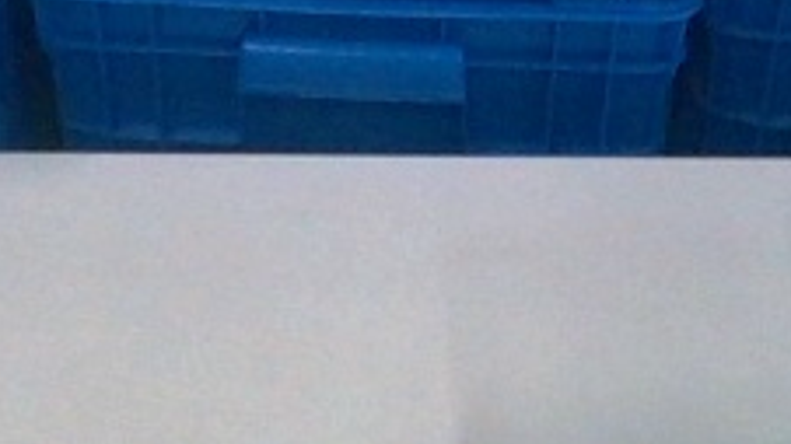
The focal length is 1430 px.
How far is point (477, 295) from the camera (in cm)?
54.2
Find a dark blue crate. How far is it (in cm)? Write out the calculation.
Position in the image: (159, 68)
Endpoints: (55, 65), (674, 81)
Size in pixels = sqrt((674 - 55)^2 + (81 - 65)^2) = 619 px
Actual size ≈ 29.3 cm
Depth = focal length * actual size / size in pixels = 1430 * 29.3 / 619 = 67.7 cm
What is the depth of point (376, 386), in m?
0.496
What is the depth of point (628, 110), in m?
0.673
